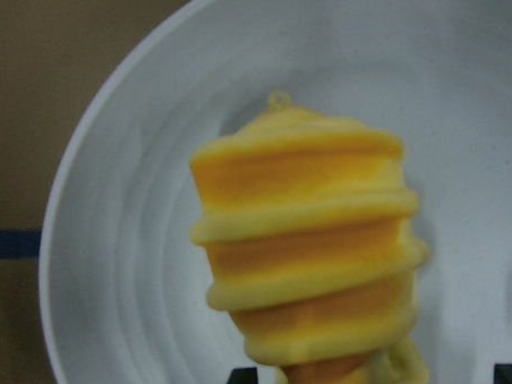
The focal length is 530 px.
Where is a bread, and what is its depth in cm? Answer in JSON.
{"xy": [305, 232], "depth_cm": 12.9}
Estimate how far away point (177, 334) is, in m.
0.182
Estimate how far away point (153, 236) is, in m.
0.172
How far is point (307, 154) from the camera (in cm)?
13.0
